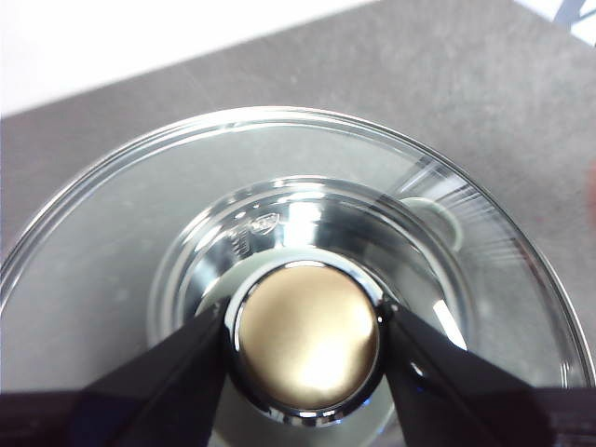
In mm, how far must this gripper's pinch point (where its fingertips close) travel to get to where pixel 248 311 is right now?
29

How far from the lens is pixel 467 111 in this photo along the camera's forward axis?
2.257ft

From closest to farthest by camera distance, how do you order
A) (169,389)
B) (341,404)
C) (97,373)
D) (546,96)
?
(169,389) → (341,404) → (97,373) → (546,96)

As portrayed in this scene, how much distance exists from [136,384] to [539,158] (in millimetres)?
677

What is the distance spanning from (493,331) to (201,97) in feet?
1.712

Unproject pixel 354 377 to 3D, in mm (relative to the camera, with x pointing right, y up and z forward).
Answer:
(12, -37, 103)

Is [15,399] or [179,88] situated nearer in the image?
[15,399]

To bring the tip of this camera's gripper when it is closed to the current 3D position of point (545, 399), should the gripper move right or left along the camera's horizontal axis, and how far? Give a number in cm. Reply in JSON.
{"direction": "right", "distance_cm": 3.1}

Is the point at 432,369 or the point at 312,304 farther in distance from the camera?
the point at 312,304

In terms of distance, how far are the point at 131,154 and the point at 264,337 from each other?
0.420 ft

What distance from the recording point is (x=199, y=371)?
95 mm

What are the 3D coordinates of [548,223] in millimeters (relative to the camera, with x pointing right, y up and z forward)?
(317, 0, 554)

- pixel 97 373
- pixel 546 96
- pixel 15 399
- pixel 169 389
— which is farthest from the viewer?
pixel 546 96

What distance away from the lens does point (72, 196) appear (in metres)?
0.187

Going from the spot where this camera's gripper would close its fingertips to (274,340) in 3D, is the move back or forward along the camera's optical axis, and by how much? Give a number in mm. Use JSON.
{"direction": "back", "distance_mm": 28}

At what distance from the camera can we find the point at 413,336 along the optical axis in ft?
0.329

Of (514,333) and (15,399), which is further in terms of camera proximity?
(514,333)

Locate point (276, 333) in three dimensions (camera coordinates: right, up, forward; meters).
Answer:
(-0.007, -0.027, 0.105)

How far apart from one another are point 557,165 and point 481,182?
127 mm

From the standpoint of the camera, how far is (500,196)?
0.579 metres

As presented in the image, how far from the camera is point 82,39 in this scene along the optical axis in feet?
1.893

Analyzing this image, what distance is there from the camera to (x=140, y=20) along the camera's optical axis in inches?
23.98

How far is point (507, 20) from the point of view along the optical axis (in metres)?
0.875

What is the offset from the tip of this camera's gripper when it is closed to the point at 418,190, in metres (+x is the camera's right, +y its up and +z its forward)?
(0.059, 0.044, 0.086)

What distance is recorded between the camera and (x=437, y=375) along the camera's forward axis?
0.277 feet

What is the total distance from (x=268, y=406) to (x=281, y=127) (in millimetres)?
150

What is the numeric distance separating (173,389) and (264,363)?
0.026m
